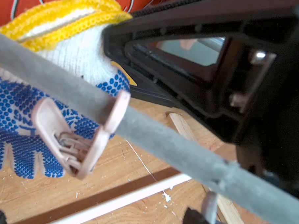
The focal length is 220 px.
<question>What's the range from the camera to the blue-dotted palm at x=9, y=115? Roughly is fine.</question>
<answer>Somewhere near 12 centimetres.</answer>
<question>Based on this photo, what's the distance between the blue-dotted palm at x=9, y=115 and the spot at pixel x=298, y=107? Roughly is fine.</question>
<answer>I'd say 14 centimetres.</answer>
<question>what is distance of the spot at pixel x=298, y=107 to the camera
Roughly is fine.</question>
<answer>Roughly 10 centimetres.</answer>
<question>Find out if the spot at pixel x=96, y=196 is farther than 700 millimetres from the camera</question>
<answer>no</answer>
